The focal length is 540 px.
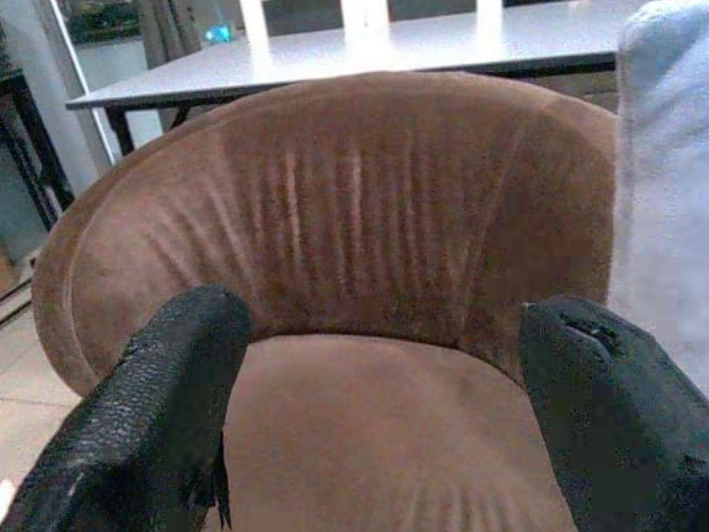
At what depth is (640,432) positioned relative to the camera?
0.067 m

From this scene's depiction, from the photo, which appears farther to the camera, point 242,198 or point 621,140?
point 242,198

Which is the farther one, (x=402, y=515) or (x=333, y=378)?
(x=333, y=378)

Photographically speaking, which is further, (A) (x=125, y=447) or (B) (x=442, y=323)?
(B) (x=442, y=323)

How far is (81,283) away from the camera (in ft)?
2.367

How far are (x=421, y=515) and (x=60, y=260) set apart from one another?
0.564 meters

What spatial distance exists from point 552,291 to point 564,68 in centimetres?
40.5

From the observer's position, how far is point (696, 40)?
211 mm

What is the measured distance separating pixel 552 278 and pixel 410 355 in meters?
0.259

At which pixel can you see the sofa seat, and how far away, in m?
(378, 452), 0.626 m

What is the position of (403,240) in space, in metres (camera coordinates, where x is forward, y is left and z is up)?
(0.781, -0.071, 0.036)

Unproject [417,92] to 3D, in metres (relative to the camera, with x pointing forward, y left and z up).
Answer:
(0.797, -0.091, 0.251)

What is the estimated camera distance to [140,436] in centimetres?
6.1

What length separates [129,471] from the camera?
0.192 feet

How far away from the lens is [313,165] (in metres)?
0.814

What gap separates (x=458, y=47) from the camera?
1008 millimetres

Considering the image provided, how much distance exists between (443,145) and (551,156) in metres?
0.151

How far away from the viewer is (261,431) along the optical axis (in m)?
0.673
